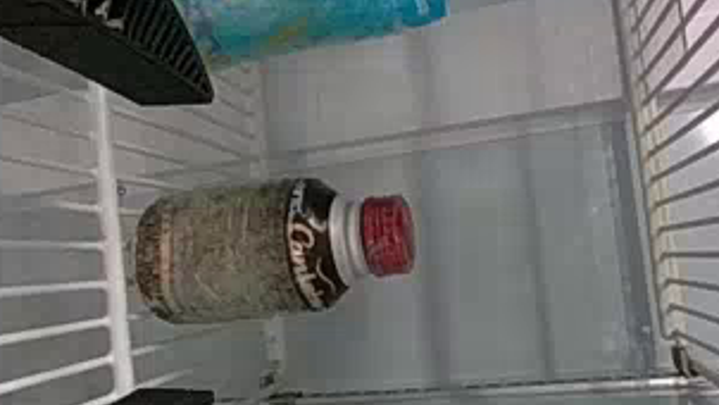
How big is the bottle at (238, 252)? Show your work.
Physical span ≈ 13.0 cm
Edge pixels: (135, 264), (412, 232)
Span in pixels = √((412 − 135)² + (264 − 232)²) = 279 px
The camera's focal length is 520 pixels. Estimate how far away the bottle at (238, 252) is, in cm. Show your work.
Distance from the camera = focal length × physical span / span in pixels = 520 × 13.0 / 279 = 24.2 cm
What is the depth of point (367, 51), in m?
0.399
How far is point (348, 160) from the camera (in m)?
0.412
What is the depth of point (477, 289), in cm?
39.5
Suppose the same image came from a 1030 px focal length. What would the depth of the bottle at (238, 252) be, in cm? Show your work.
Distance from the camera = focal length × physical span / span in pixels = 1030 × 13.0 / 279 = 48.0 cm
